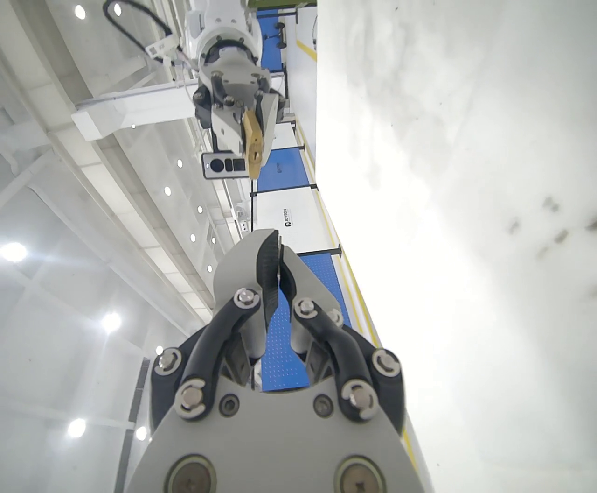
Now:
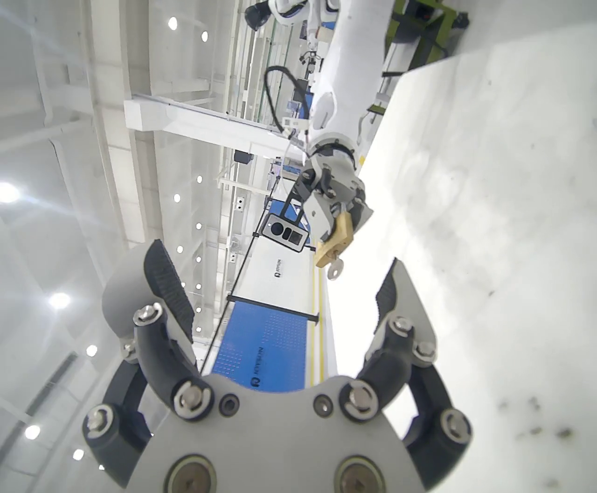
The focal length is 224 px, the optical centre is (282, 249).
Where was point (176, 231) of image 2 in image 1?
[181, 223]
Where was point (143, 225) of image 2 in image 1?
[149, 229]
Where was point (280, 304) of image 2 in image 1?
[302, 250]
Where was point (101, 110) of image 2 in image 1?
[56, 135]
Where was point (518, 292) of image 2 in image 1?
[493, 97]
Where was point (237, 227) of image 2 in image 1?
[236, 196]
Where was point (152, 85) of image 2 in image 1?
[89, 87]
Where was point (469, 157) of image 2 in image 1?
out of view
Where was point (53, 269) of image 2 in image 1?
[92, 298]
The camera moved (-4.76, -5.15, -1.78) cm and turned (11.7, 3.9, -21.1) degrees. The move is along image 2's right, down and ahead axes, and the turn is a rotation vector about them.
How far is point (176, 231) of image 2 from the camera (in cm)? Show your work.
Match in image 1: (181, 223)
Lens distortion: small
Corrected for the turn = (181, 223) rotated by (-11.7, -3.9, 21.1) degrees = (173, 230)
Disparity in x = 173 - 176 = -3 px, too small to triangulate
Depth ≈ 502.6 cm
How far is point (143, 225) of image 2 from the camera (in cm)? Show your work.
Match in image 1: (149, 229)
Lens distortion: small
Corrected for the turn = (149, 229) rotated by (-11.7, -3.9, 21.1) degrees = (139, 223)
Disparity in x = 139 - 143 = -4 px, too small to triangulate
Depth ≈ 406.9 cm
